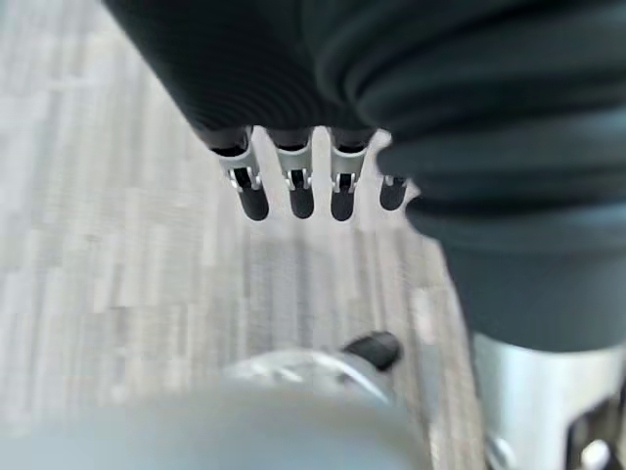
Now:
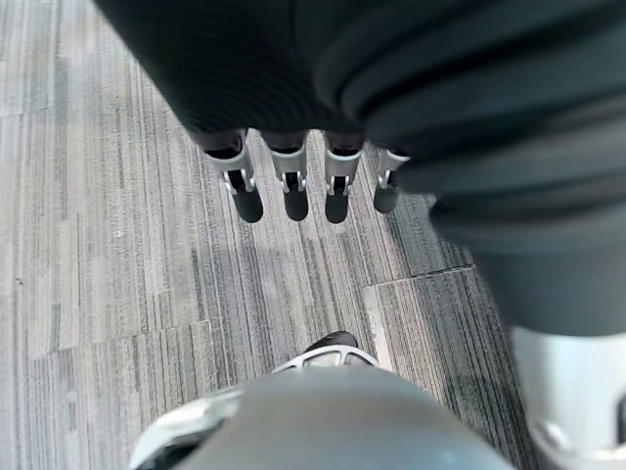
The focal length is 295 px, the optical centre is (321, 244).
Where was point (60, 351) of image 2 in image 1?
[116, 308]
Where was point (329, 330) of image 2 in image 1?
[372, 328]
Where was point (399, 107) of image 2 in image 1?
on the gripper
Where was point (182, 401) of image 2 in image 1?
[220, 372]
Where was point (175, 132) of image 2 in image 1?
hidden
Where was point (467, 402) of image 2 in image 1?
hidden
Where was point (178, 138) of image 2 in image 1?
hidden
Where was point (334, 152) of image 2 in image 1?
on the gripper
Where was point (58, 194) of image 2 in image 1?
[130, 162]
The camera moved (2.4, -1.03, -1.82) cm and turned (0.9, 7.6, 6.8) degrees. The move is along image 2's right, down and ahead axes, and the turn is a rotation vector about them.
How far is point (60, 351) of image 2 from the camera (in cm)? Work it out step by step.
Match in image 1: (116, 308)
Lens distortion: small
Without the rotation = (116, 308) rotated by (-0.9, -7.6, -6.8) degrees = (62, 349)
Disparity in x = 62 - 60 = 2 px, too small to triangulate
Estimated depth: about 53.9 cm
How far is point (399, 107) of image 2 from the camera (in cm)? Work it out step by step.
Match in image 1: it moves with the camera, so can't triangulate
Estimated depth: about 6.0 cm
